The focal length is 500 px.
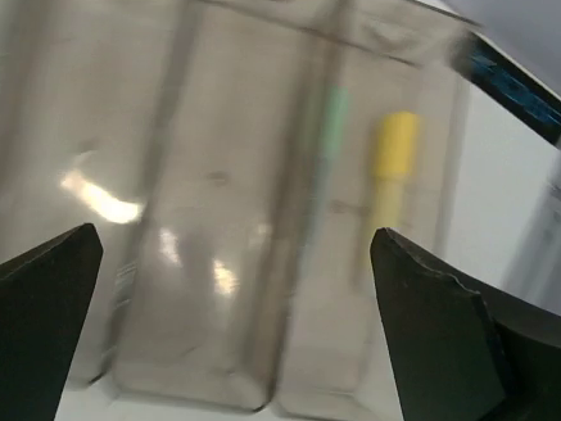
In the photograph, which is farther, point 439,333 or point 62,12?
point 62,12

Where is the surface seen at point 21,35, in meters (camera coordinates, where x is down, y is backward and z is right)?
(-0.102, -0.279, -0.151)

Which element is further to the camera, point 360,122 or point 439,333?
point 360,122

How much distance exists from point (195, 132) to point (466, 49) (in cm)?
17.5

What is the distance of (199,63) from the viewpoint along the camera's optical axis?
30.5cm

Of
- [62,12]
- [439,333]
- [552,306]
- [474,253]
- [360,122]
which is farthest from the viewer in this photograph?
[552,306]

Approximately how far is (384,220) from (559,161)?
0.515 feet

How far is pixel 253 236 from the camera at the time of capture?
310 mm

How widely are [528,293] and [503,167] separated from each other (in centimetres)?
9.3

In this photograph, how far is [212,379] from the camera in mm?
300

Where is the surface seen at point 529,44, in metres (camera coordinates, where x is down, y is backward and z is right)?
(-0.120, -0.362, 0.179)

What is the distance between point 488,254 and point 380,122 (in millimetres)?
121

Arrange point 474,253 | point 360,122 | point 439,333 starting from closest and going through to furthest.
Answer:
1. point 439,333
2. point 360,122
3. point 474,253

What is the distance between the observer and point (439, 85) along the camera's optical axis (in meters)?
0.34

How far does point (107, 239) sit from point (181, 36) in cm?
13.1

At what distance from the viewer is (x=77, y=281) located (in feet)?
0.43

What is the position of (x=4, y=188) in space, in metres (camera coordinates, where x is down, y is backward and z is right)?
(-0.013, -0.273, -0.155)

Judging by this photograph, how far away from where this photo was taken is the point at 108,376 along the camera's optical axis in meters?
0.28

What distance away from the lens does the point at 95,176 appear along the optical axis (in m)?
0.29

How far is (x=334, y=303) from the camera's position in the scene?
0.32 metres

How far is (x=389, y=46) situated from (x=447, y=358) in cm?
26.5

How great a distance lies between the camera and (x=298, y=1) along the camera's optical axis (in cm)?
29.9

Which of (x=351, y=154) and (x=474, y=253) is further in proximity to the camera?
(x=474, y=253)
